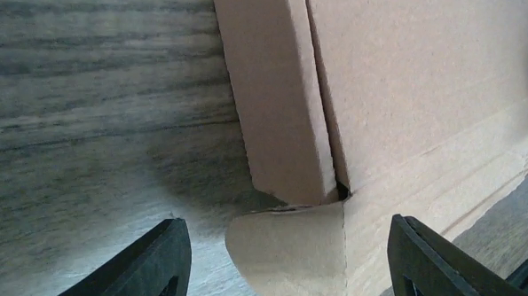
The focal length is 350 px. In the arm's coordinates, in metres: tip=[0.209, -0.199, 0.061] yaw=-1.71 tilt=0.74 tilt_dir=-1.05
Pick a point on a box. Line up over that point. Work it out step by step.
Box: pixel (383, 35)
Going straight down, the gripper lands at: (261, 223)
Offset right in the image ~ 0.040 m
Offset up in the image ~ 0.060 m
Image right, in the arm's axes = (cos(yaw), sin(yaw)) = (cos(-1.71), sin(-1.71)) = (-0.139, -0.990)
Image up, in the arm's axes = (-sin(yaw), cos(yaw)) = (0.990, -0.139)
Move = offset right * image right + offset up * image up = 0.040 * (-0.139, -0.990) + 0.060 * (0.990, -0.139) = (0.054, -0.048) m
New position = tip + move = (0.209, -0.199) + (0.054, -0.048) = (0.263, -0.247) m
Distance to move = sqrt(0.054**2 + (-0.048)**2) = 0.072 m
Already lined up (within 0.02 m)? 0.072 >= 0.02, so no
